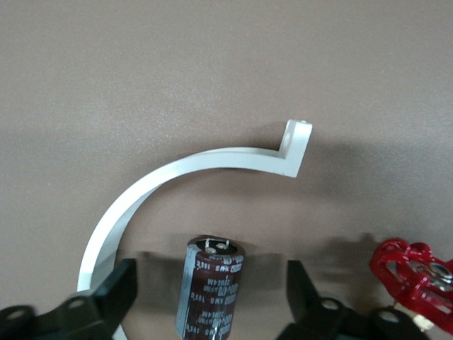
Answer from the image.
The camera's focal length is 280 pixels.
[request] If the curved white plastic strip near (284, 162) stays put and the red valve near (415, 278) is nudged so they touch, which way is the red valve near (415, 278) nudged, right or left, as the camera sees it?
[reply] left
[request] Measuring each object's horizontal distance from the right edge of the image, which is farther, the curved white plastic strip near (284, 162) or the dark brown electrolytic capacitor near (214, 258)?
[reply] the dark brown electrolytic capacitor
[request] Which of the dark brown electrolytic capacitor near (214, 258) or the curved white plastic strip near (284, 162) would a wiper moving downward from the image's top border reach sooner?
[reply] the curved white plastic strip
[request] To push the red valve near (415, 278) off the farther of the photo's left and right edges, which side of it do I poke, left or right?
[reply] right
